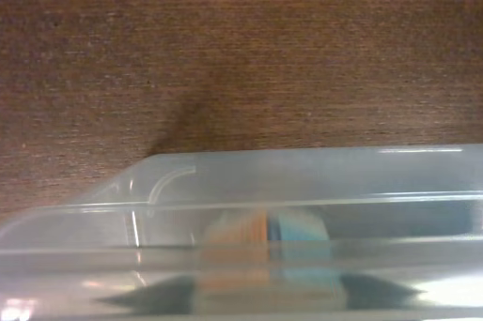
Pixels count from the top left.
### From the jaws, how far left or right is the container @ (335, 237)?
31 millimeters to the right.

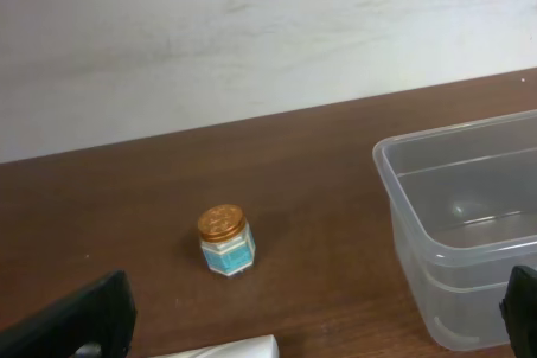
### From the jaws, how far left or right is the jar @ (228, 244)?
77 millimeters to the left.

